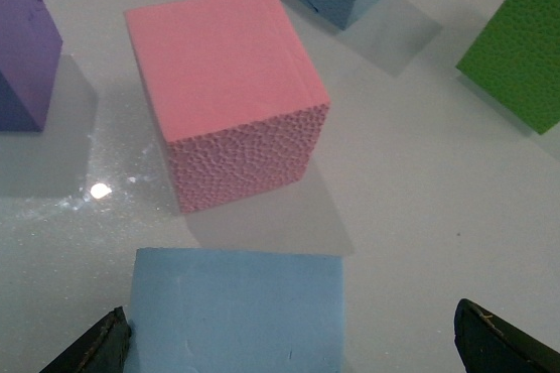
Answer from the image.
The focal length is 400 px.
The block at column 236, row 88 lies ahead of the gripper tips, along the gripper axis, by 7 centimeters.
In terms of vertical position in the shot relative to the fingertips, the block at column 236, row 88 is further up.
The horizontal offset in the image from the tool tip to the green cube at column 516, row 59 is 13 centimeters right.
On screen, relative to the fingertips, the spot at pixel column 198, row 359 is lower.
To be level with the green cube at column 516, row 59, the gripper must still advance 14 centimeters.
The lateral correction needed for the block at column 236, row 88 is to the left.
